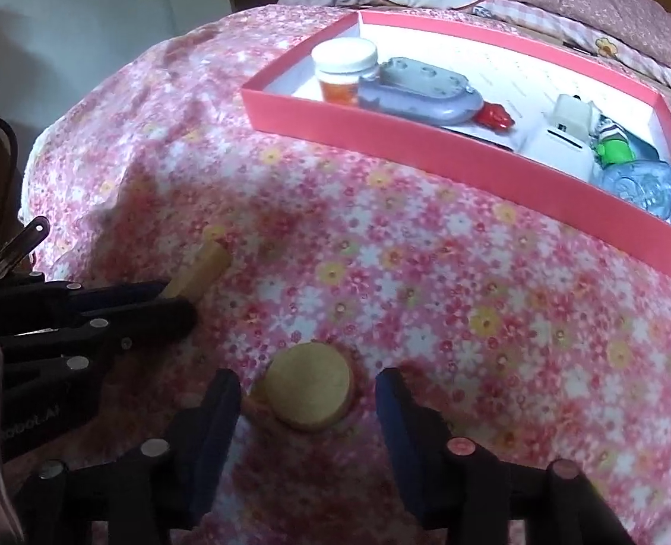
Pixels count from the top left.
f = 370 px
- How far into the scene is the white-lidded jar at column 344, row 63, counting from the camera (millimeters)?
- ~189 mm
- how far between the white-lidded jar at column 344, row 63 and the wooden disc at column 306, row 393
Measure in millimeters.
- ~178 mm
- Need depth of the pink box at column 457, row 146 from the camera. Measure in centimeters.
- ~16.0 cm
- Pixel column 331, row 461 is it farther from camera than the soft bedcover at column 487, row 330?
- no
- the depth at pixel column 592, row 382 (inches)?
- ~4.5 in
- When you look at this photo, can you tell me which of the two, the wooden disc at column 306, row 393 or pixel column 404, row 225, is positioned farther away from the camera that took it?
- pixel column 404, row 225
